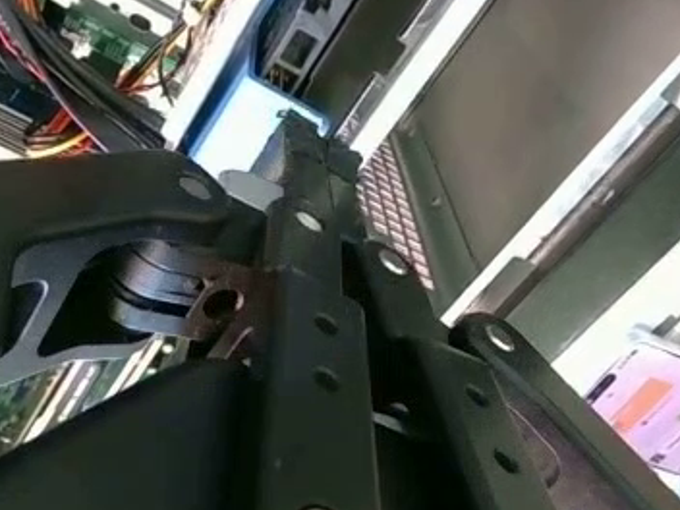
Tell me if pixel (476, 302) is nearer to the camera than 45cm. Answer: yes
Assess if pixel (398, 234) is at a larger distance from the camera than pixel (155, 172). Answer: yes
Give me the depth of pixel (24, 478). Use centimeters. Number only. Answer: 6.3
